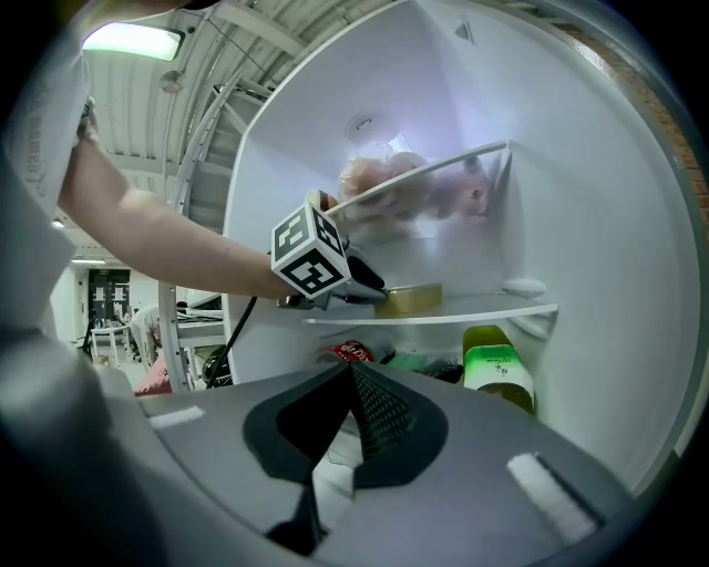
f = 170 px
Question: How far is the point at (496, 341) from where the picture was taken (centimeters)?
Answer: Roughly 23.2 cm.

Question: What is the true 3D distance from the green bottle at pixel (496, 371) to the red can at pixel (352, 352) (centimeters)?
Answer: Roughly 25.7 cm.

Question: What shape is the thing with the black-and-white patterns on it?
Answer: A cube

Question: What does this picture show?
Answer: Someone is reaching into an open fridge with a hand-held device, seen from a camera mounted above another gripper.

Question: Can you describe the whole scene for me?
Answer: A wide, fisheye view looks into an open white fridge with a few items on its shelves, while a gripper's dark jaws fill the bottom of the view. A bare arm reaches in from the left with a second device that carries a black-and-white patterned marker. Behind it is a large room with a white ceiling, a bright overhead light and a person bending over in the distance.

